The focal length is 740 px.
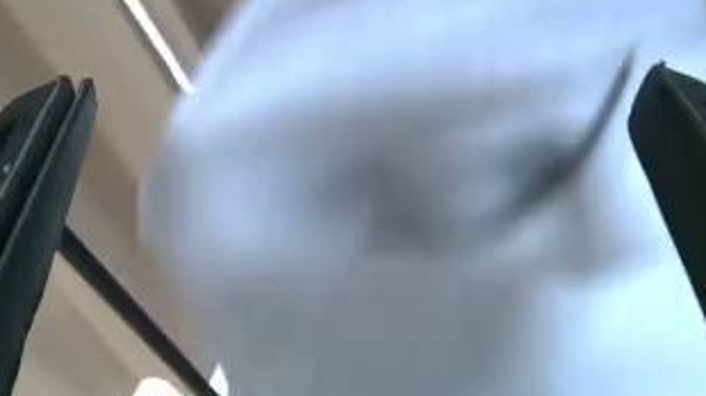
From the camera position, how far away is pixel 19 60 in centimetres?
80.5

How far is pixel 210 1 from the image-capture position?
0.806 metres

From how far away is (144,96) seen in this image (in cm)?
86.4

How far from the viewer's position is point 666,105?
0.152 m

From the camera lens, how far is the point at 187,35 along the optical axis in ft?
2.627

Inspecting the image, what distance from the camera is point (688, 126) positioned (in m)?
0.143

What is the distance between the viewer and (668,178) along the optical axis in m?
0.153

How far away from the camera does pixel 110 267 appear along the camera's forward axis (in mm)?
1029

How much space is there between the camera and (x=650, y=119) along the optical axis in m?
0.161
